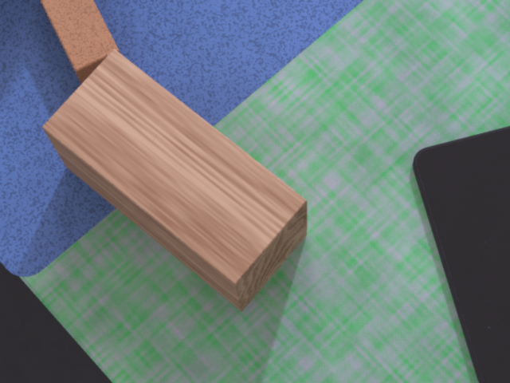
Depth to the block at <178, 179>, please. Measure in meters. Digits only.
0.677
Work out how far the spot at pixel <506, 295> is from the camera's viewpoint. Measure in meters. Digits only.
0.718
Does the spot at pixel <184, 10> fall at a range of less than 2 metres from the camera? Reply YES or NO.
YES
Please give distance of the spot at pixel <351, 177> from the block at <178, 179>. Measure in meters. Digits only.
0.124
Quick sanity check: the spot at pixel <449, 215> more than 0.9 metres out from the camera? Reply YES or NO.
NO
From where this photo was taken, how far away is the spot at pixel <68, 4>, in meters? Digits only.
0.760
